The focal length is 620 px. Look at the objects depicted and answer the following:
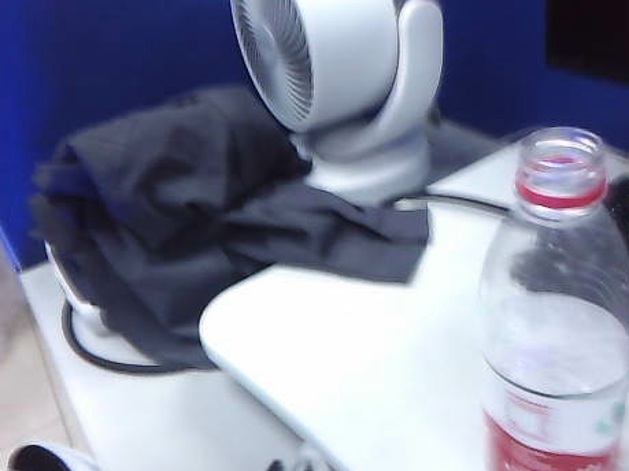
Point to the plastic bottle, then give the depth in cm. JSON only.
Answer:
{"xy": [558, 353], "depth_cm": 24.2}

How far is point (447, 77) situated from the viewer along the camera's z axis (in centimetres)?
85.9

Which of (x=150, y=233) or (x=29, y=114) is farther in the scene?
(x=29, y=114)

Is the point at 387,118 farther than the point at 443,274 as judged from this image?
Yes

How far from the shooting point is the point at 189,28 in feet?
2.382

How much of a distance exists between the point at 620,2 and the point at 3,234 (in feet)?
2.129

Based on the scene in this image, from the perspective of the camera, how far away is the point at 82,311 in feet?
1.937

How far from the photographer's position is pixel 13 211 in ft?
2.321

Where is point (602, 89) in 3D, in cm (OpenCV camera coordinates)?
(30.6, -15.5, 64.8)

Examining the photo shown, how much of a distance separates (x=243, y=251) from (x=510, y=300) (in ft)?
1.176

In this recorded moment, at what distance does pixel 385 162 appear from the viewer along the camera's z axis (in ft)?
2.296

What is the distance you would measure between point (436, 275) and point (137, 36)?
1.410ft

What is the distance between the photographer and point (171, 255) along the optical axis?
56.8 centimetres

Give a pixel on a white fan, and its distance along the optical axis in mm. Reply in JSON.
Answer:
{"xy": [328, 37], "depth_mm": 580}

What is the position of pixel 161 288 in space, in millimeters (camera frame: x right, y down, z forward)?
(-134, 46, 553)

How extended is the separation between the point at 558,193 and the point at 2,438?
1.527m

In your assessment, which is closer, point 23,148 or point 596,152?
point 596,152

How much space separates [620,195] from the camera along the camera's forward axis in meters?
0.517

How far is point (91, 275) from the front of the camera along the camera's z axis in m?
0.576
